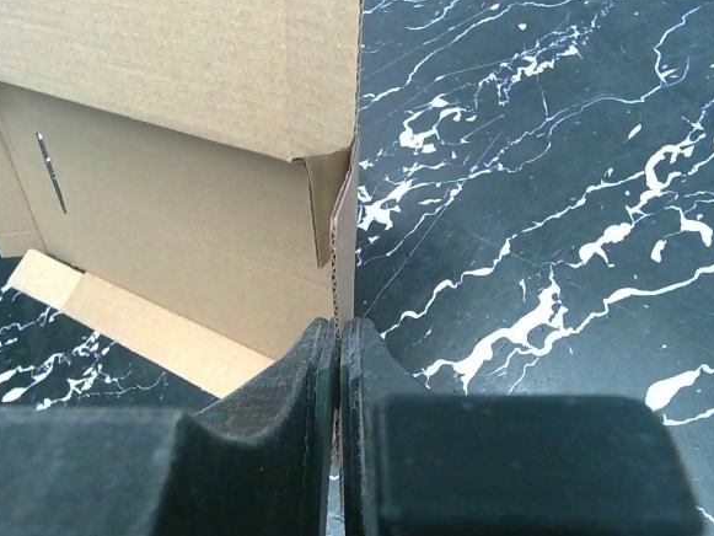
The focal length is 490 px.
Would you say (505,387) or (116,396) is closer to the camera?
(505,387)

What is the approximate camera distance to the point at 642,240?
22.4 centimetres

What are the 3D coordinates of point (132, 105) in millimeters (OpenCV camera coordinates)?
(-67, -49, 145)

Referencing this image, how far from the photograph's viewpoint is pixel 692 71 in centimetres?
25.3

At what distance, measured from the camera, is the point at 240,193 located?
185 mm

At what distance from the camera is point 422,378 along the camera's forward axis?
22.5cm

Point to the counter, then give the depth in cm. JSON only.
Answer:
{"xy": [562, 220], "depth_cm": 23.9}

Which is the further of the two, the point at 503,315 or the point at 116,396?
the point at 116,396

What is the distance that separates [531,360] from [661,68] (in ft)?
0.591

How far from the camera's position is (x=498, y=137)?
0.269m

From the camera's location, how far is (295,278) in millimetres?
193

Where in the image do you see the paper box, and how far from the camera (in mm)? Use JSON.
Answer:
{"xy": [170, 122], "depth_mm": 139}

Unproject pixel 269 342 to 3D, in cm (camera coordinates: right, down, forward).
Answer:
(-4.0, 3.4, 22.1)

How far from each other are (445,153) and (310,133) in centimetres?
17.0

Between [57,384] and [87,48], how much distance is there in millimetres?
211

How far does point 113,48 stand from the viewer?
14.2 centimetres

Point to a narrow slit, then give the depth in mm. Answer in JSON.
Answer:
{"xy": [51, 172], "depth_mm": 242}

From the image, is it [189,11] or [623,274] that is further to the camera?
[623,274]

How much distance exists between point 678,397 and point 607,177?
0.361 ft

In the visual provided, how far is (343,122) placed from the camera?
11.4 cm
